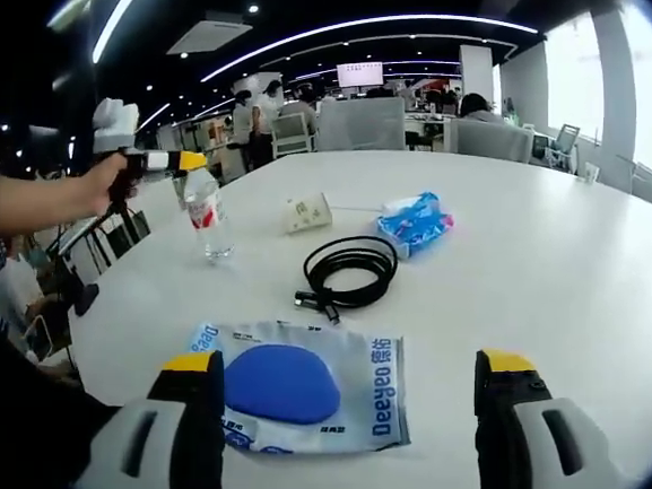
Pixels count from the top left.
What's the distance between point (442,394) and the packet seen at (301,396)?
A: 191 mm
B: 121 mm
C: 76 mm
B: 121 mm
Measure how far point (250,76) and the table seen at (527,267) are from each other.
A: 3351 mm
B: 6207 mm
B: 6207 mm
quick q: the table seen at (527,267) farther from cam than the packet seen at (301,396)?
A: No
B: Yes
B: Yes
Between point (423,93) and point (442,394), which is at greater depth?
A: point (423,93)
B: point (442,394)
A: point (423,93)
